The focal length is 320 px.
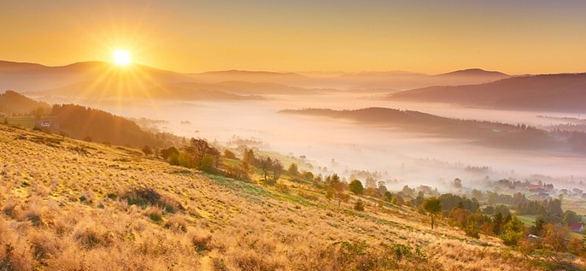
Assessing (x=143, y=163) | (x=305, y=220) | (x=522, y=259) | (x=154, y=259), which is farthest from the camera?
(x=143, y=163)

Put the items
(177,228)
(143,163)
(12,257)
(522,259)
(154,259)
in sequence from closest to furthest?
(12,257)
(154,259)
(177,228)
(522,259)
(143,163)

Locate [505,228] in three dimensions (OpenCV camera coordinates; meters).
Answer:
(37.34, 16.39, 56.15)

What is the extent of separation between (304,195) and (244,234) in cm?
4322

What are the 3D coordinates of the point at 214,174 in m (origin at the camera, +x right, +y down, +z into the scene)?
(-13.14, 6.61, 53.28)

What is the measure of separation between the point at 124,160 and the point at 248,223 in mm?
42081

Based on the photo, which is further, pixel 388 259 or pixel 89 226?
pixel 388 259

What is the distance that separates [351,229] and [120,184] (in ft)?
59.1

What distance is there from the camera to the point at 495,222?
204 feet

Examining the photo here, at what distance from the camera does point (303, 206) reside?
37.1 metres

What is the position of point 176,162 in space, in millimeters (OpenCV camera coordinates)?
(-23561, 5360, 63979)

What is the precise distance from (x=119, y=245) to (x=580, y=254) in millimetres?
57910

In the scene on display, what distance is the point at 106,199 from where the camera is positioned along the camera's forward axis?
56.4ft

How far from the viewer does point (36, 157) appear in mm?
31784

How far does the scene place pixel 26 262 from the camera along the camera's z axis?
764cm

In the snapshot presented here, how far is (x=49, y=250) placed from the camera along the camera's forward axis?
8720 millimetres

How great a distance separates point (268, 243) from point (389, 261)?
5524 millimetres

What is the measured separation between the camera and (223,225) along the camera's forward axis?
702 inches

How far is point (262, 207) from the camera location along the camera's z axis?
28270mm

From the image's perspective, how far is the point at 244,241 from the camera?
14199 mm

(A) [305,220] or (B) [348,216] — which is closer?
(A) [305,220]

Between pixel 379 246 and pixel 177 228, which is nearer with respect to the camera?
pixel 177 228

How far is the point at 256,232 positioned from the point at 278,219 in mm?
6973
